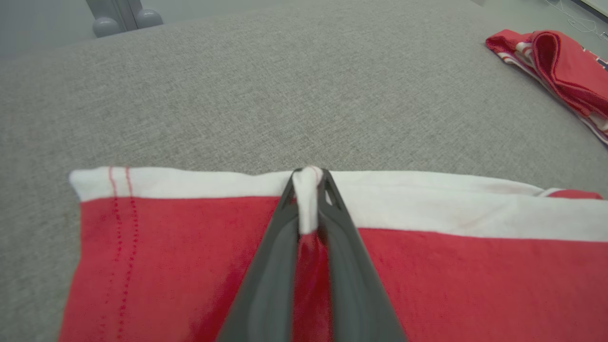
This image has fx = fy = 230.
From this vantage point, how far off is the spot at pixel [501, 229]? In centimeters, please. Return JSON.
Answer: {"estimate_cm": 11.6}
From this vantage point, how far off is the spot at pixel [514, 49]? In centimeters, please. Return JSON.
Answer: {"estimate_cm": 23.7}
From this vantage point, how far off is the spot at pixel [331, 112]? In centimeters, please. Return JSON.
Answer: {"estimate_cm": 14.4}
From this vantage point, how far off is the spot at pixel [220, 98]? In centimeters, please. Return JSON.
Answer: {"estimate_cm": 13.5}
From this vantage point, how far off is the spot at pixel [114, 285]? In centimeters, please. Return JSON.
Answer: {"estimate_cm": 7.9}
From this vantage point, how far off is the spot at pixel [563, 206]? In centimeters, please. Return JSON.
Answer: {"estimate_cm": 12.3}
